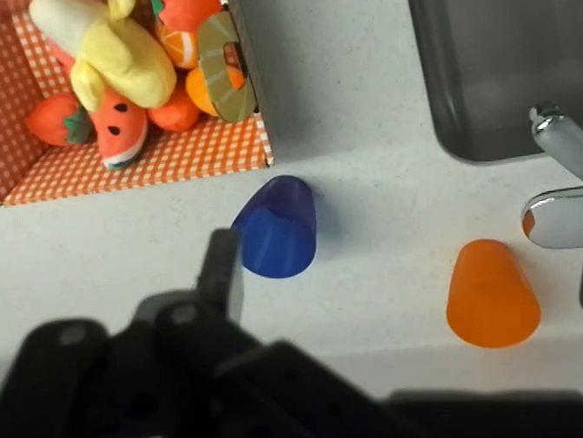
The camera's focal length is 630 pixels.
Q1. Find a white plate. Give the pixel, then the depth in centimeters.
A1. This image doesn't seem to have a white plate in it.

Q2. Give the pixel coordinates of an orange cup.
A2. column 492, row 296

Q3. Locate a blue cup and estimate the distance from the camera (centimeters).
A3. column 278, row 229, 62.5 cm

